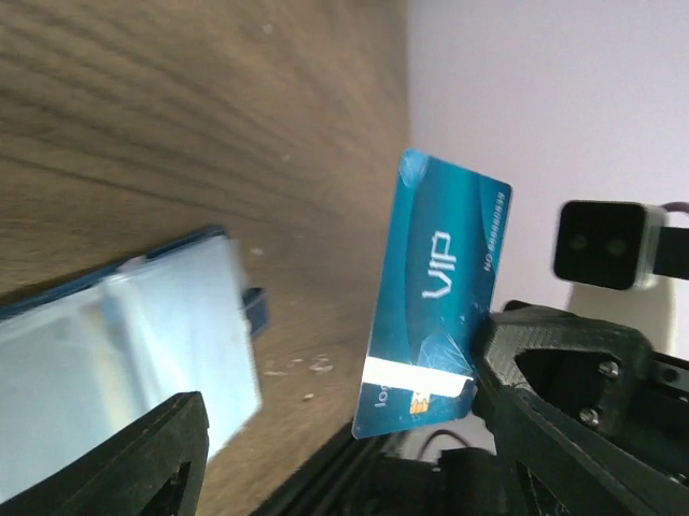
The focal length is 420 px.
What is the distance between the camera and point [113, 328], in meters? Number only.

0.155

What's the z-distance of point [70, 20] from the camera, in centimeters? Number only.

15.0

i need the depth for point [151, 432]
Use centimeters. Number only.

7.1

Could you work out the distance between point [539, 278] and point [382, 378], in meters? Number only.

0.634

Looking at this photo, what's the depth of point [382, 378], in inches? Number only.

4.9

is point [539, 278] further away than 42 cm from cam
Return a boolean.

True

